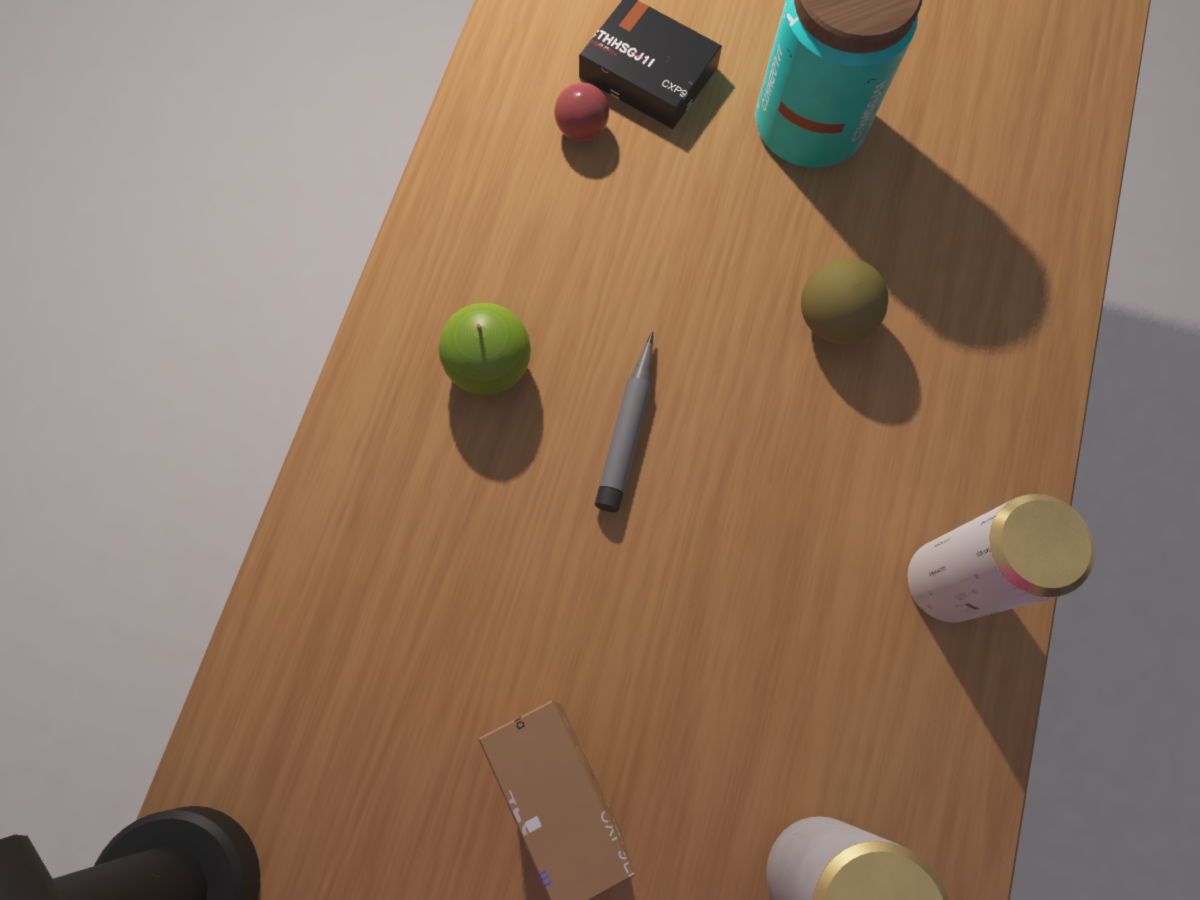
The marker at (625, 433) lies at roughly 60 centimetres from the camera.
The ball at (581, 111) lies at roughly 64 centimetres from the camera.
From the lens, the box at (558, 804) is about 40 centimetres away.
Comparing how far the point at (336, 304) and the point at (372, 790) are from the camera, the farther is the point at (336, 304).
